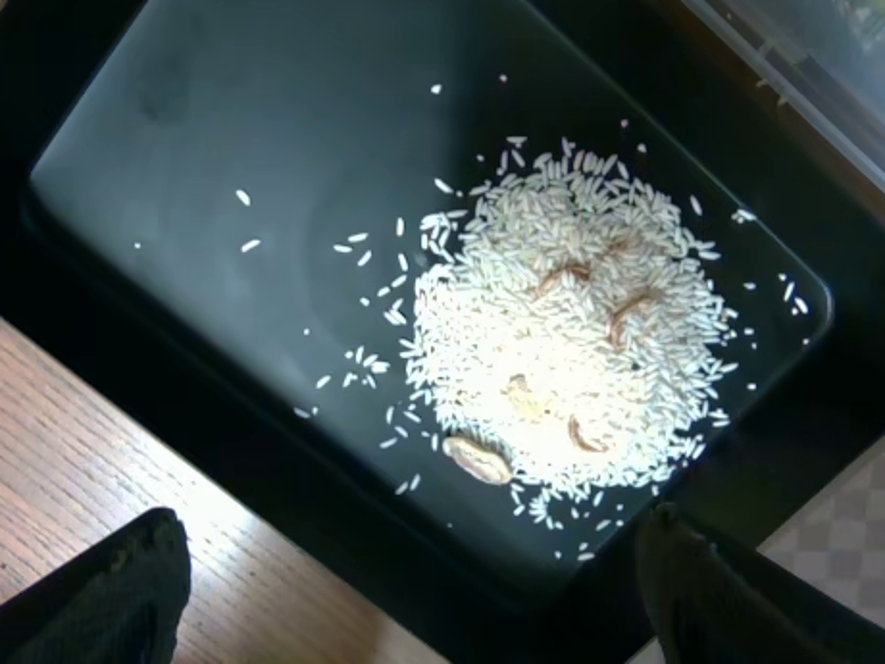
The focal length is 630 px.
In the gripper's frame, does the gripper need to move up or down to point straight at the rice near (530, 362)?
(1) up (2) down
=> 2
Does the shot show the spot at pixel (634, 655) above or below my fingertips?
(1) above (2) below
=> 2
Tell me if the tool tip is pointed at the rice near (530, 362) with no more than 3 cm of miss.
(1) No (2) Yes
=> 1
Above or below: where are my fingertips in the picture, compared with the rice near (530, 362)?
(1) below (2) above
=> 1
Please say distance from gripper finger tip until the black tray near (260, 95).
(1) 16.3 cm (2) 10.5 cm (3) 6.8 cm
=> 1
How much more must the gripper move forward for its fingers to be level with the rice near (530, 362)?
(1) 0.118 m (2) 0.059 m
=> 1
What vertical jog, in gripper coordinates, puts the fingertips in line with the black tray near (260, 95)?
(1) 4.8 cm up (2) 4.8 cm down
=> 1
